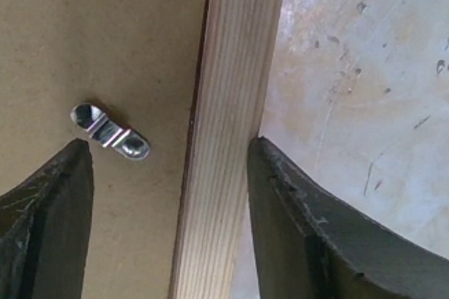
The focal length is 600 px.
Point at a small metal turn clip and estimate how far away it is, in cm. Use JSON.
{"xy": [110, 130], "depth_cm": 15.6}
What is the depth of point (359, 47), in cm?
15.7
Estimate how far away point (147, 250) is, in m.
0.174
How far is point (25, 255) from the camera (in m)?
0.082
